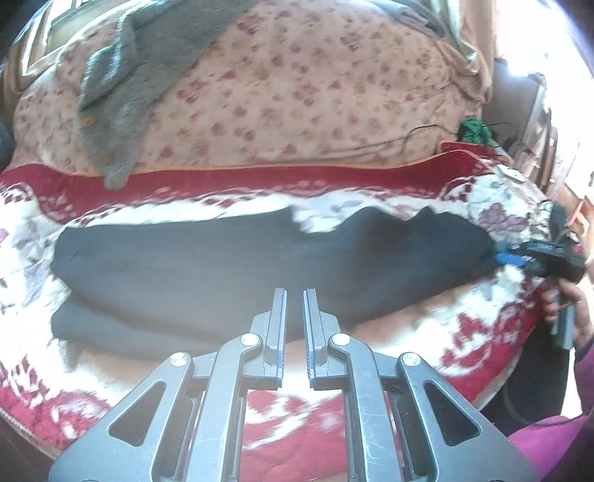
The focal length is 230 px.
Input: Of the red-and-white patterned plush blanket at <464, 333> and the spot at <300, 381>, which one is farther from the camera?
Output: red-and-white patterned plush blanket at <464, 333>
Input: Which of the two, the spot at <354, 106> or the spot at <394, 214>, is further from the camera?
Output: spot at <354, 106>
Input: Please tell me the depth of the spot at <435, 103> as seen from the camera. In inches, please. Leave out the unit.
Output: 20.8
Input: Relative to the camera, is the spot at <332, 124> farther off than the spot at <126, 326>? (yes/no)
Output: yes
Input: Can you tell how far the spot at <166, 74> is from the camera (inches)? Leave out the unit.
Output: 12.9
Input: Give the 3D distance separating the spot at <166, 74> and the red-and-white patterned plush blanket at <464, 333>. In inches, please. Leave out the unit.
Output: 26.3
